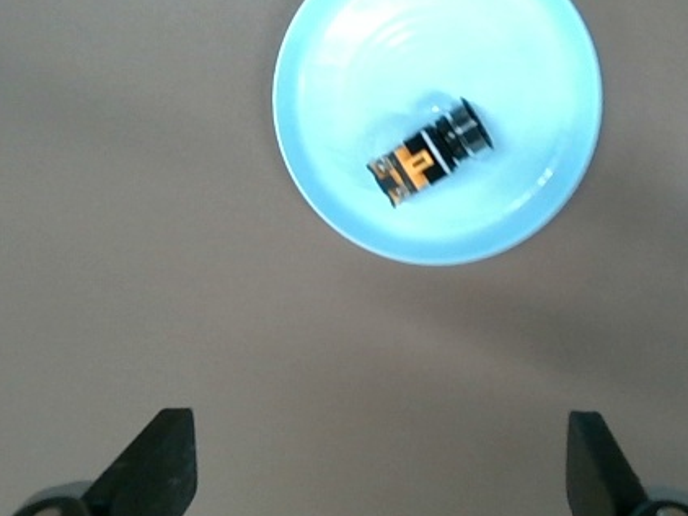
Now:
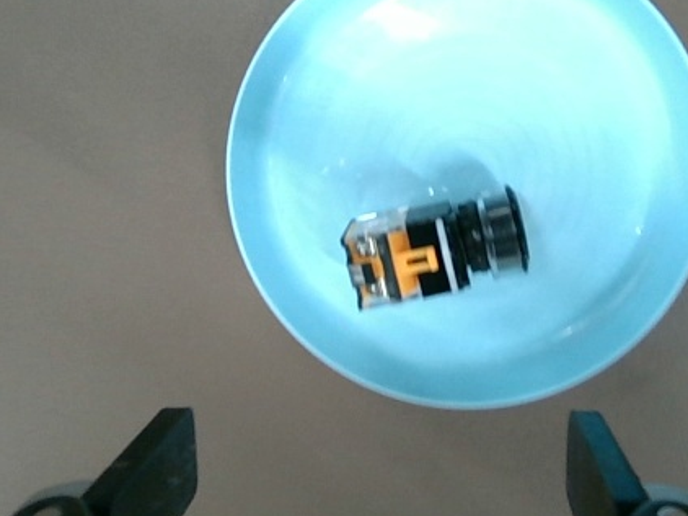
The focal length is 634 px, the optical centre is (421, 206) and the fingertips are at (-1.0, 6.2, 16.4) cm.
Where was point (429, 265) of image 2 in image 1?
[427, 163]
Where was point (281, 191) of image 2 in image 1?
[320, 156]
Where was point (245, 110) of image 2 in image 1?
[281, 98]
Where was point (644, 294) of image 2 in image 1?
[576, 147]
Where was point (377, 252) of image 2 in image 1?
[391, 166]
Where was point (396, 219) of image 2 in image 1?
[398, 143]
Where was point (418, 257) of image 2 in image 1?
[418, 159]
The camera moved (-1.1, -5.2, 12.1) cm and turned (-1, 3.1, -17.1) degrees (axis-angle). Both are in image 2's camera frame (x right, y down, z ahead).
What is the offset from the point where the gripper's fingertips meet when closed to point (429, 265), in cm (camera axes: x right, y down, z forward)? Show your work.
Same point in image 1: (427, 163)
Lens distortion: small
Corrected for the turn = (427, 163) rotated by (1, -3.1, 17.1) degrees = (407, 151)
Parallax in y = 151 - 265 = -114 px
Pixels from centre = 151 - 206 = -55 px
Depth = (focal length * move down - pixels from centre * move ahead) / parallax = (634 * (-5.2) - (-55) * 12.1) / (-114) = (-3296.8 - (-665.5)) / (-114) = -2631.3 / (-114) = 23.1 cm
Right of the camera = (x - centre x) * depth / focal length = (429 - 421) * 23.1 / 634 = 0.3 cm
Down from the camera = (y - centre y) * depth / focal length = (265 - 206) * 23.1 / 634 = 2.1 cm
Offset = (right, down, depth) - fingertips = (0.3, 2.1, 23.1) - (-1.0, 6.2, 16.4) = (1.3, -4.1, 6.7) cm
Is that point where the fingertips would close? no
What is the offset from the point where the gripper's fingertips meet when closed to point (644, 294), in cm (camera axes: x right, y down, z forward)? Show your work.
Same point in image 1: (576, 147)
Lens distortion: small
Corrected for the turn = (576, 147) rotated by (1, -3.1, 17.1) degrees = (553, 179)
Parallax in y = 179 - 294 = -115 px
Pixels from centre = 179 - 206 = -27 px
Depth = (focal length * move down - pixels from centre * move ahead) / parallax = (634 * (-5.2) - (-27) * 12.1) / (-115) = (-3296.8 - (-326.7)) / (-115) = -2970.1 / (-115) = 25.8 cm
Right of the camera = (x - centre x) * depth / focal length = (644 - 421) * 25.8 / 634 = 9.1 cm
Down from the camera = (y - centre y) * depth / focal length = (294 - 206) * 25.8 / 634 = 3.6 cm
Offset = (right, down, depth) - fingertips = (9.1, 3.6, 25.8) - (-1.0, 6.2, 16.4) = (10.1, -2.6, 9.4) cm
Is that point where the fingertips would close? no
